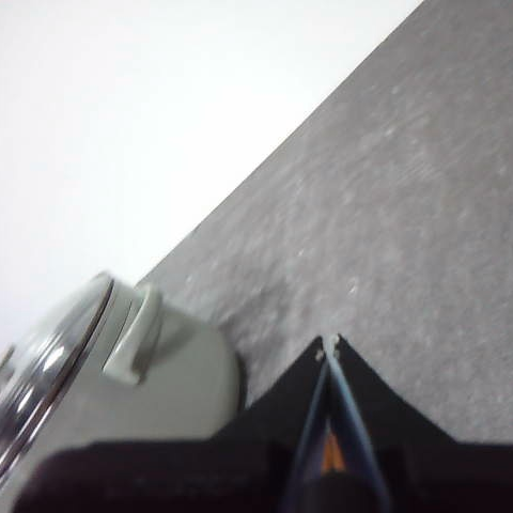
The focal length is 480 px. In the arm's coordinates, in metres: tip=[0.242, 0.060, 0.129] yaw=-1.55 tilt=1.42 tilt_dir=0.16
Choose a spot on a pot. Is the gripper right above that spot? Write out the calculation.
Pot: at (119, 397)
Going straight down, the gripper lands: right of the picture
Offset right in the picture ≈ -0.203 m
Offset up in the picture ≈ 0.114 m
Picture right, in the arm's axes = (cos(yaw), sin(yaw)) = (cos(-1.55), sin(-1.55)) = (0.021, -1.000)
Picture up, in the arm's axes = (-sin(yaw), cos(yaw)) = (1.000, 0.021)
Move = offset right · picture right + offset up · picture up = -0.203 · (0.021, -1.000) + 0.114 · (1.000, 0.021) = (0.110, 0.205) m
New position = tip + move = (0.242, 0.060) + (0.110, 0.205) = (0.352, 0.265) m
Distance to move = √(0.110² + 0.205²) = 0.233 m
Lined up (within 0.02 m)? 0.233 ≥ 0.02, so no
